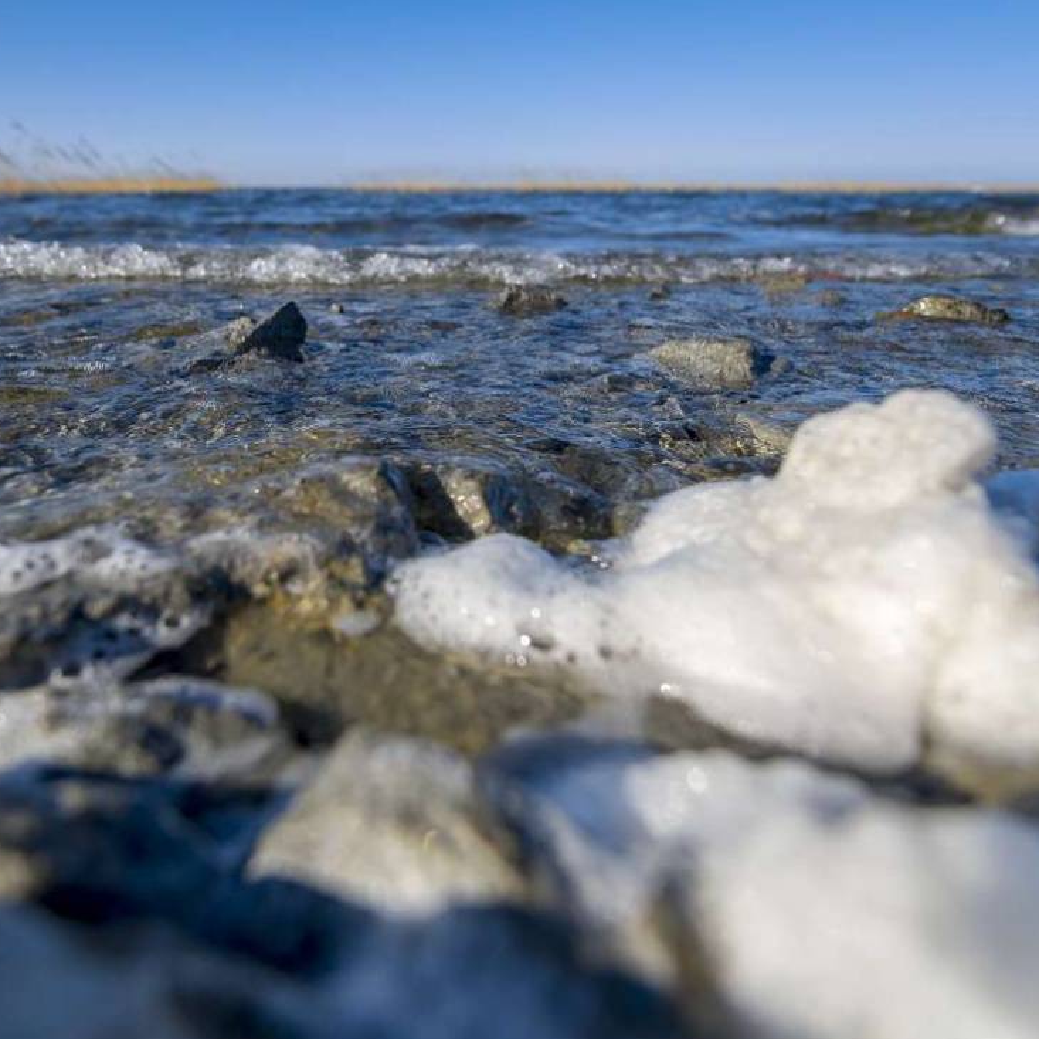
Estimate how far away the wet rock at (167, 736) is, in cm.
43.7
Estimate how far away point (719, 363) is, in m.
1.063
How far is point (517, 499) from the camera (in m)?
0.658
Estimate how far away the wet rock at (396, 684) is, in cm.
48.5
